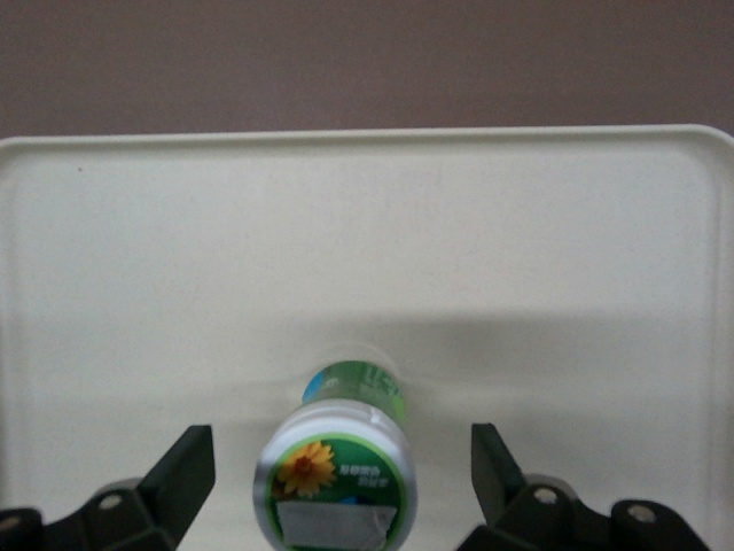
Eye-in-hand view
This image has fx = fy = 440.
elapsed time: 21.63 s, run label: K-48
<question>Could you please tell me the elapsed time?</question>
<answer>The elapsed time is 21.63 s.</answer>
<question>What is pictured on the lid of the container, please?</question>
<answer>A yellow-orange flower</answer>
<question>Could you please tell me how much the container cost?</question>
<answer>I can't tell from the photo.</answer>
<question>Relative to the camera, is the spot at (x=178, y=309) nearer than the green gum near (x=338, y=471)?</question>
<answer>No</answer>
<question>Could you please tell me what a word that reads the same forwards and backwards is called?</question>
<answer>A palindrome</answer>
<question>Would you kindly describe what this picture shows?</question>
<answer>A small container with a white lid and green labels lies on a pale tray, with two black gripper fingers reaching in from the bottom corners.</answer>
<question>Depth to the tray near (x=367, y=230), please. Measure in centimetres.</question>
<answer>The tray near (x=367, y=230) sits about 22.2 cm away.</answer>
